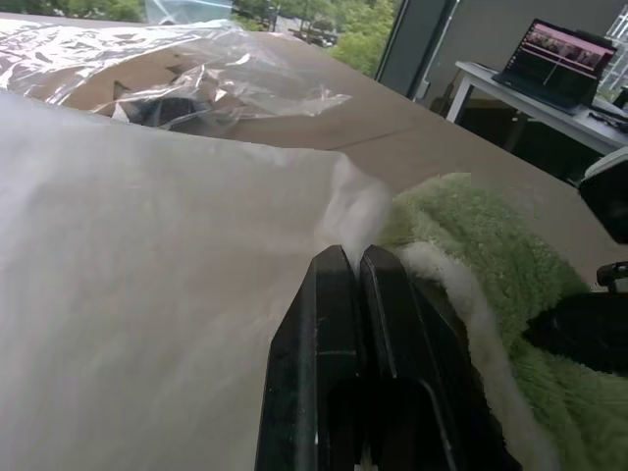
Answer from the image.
Which lies at a shorter distance from the camera: the point at (615, 281) or the point at (598, 341)?
A: the point at (598, 341)
B: the point at (615, 281)
A: the point at (598, 341)

Which lies at a shorter distance from the camera: the point at (319, 137) or the point at (358, 335)?
A: the point at (319, 137)
B: the point at (358, 335)
B: the point at (358, 335)

Which lies at a shorter distance from the camera: the point at (283, 340) or the point at (543, 48)?
A: the point at (283, 340)
B: the point at (543, 48)
A: the point at (283, 340)

distance from camera to the point at (155, 82)?
A: 130 mm
B: 205 mm
C: 513 mm
D: 324 mm
D: 324 mm

The point at (543, 48) from the point at (358, 335), distance?
A: 3191 mm
B: 1491 mm
B: 1491 mm

How far is the point at (155, 82) to the point at (319, 137)?
A: 167 mm
B: 561 mm
C: 306 mm
A: 167 mm

What's the spatial distance between the point at (615, 281) and the point at (283, 340)?
A: 682 mm
B: 1413 mm
C: 159 mm
D: 329 mm
C: 159 mm

